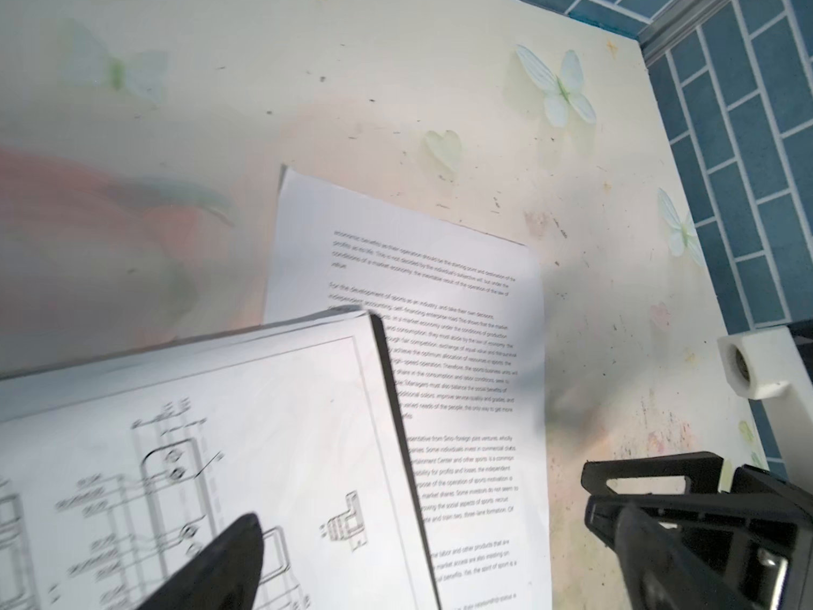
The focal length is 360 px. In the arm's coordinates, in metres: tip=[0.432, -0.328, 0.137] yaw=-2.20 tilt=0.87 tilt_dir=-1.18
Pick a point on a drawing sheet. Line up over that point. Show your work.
Drawing sheet: pixel (103, 463)
Going straight down, the gripper lands at: (317, 466)
Gap right in the picture ≈ -0.088 m
Gap up in the picture ≈ 0.007 m
Picture right, in the arm's axes = (cos(yaw), sin(yaw)) = (cos(-2.20), sin(-2.20)) = (-0.589, -0.808)
Picture up, in the arm's axes = (-sin(yaw), cos(yaw)) = (0.808, -0.589)
Move = gap right × picture right + gap up × picture up = -0.088 × (-0.589, -0.808) + 0.007 × (0.808, -0.589) = (0.057, 0.067) m
Goal = tip + move = (0.432, -0.328) + (0.057, 0.067) = (0.489, -0.261) m
Length of the move = √(0.057² + 0.067²) = 0.088 m
Lined up before the move (within 0.02 m)? 0.088 ≥ 0.02, so no
